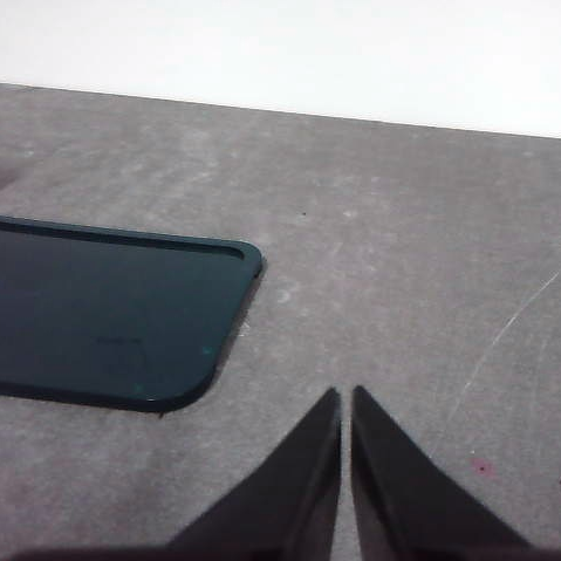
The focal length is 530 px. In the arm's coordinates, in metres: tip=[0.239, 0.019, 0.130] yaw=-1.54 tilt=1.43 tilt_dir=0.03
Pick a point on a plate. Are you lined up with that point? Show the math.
Plate: at (89, 309)
Spot straight below the gripper: below the picture
Gap right in the picture: about -0.155 m
Gap up in the picture: about 0.181 m
Picture right, in the arm's axes = (cos(yaw), sin(yaw)) = (cos(-1.54), sin(-1.54)) = (0.031, -1.000)
Picture up, in the arm's axes = (-sin(yaw), cos(yaw)) = (1.000, 0.031)
Move = gap right * picture right + gap up * picture up = -0.155 * (0.031, -1.000) + 0.181 * (1.000, 0.031) = (0.176, 0.161) m
New position = tip + move = (0.239, 0.019) + (0.176, 0.161) = (0.415, 0.180) m
Length of the move = sqrt(0.176^2 + 0.161^2) = 0.239 m
Lined up (within 0.02 m)? 0.239 >= 0.02, so no
